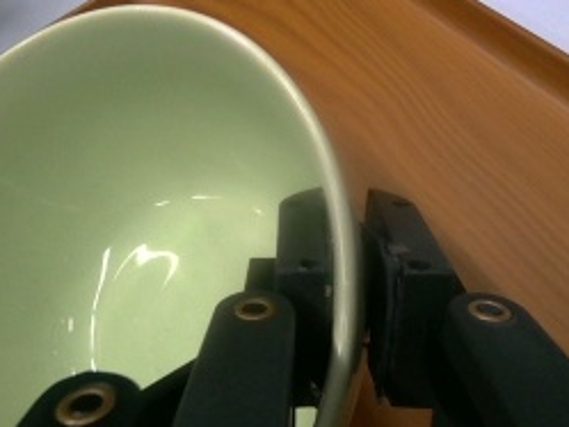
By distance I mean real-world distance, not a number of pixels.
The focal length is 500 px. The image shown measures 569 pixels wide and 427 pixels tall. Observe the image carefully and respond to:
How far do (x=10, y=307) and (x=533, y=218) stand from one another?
0.159 metres

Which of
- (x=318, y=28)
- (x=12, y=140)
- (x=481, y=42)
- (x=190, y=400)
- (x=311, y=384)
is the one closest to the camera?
(x=190, y=400)

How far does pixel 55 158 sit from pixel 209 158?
0.152 feet

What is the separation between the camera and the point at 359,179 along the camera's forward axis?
16.9cm

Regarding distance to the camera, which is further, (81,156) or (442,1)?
(442,1)

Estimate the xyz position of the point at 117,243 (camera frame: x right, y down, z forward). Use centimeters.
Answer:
(-5.7, 1.0, 17.1)

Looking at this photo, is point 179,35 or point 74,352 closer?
point 179,35

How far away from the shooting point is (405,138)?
0.566 feet

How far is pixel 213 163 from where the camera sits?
16.1cm

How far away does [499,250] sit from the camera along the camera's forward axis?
0.144 m

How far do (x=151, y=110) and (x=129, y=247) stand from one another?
50 millimetres

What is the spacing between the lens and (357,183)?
168 mm

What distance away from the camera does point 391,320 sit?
0.245ft

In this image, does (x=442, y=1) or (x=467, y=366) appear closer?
(x=467, y=366)

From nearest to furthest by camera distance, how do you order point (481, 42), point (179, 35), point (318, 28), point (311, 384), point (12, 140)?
1. point (311, 384)
2. point (179, 35)
3. point (12, 140)
4. point (481, 42)
5. point (318, 28)

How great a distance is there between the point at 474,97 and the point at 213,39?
0.108 metres

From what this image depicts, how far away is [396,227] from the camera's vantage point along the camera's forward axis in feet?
0.283

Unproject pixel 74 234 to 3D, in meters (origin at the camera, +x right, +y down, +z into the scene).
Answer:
(-0.070, 0.007, 0.166)

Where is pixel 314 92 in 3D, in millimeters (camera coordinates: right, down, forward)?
(12, -48, 196)

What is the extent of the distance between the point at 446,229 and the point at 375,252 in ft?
0.249

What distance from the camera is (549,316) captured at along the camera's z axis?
0.430 ft

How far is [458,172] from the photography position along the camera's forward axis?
0.160 meters

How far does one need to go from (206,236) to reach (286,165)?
48 millimetres
